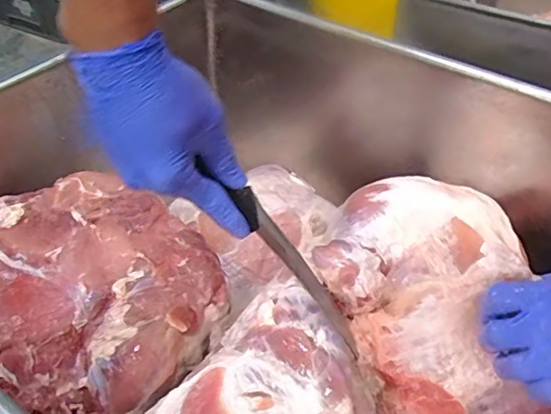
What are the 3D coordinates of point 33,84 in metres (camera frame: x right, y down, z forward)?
(-0.304, -0.154, 0.657)

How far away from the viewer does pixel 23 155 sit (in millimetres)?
702

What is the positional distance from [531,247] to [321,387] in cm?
47.4

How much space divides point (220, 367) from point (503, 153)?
1.678 ft

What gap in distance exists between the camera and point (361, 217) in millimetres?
670

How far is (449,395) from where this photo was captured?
1.513 feet

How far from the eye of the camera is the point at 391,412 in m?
0.497

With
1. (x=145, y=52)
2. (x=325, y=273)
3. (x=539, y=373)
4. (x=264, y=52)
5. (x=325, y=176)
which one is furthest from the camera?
(x=325, y=176)

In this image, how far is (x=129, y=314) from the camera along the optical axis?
0.556m

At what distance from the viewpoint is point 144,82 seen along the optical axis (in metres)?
0.324

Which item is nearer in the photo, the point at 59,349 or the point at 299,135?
the point at 59,349

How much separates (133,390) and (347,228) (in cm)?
31.4

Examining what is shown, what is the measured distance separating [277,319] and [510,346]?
0.640 feet

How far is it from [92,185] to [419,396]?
1.498 ft

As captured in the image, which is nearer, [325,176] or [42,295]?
[42,295]

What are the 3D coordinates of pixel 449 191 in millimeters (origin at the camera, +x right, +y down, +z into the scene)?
(233, -21, 727)

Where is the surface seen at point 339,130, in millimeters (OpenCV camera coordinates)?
(114, -137, 968)

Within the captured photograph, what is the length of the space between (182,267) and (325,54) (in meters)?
0.474

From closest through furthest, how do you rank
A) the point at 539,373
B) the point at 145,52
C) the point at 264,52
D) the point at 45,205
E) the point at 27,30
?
the point at 145,52 < the point at 539,373 < the point at 45,205 < the point at 264,52 < the point at 27,30

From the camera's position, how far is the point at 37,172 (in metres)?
0.731

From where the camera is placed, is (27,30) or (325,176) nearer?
(325,176)

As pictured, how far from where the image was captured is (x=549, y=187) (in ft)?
2.421

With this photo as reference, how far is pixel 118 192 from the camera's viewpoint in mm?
675
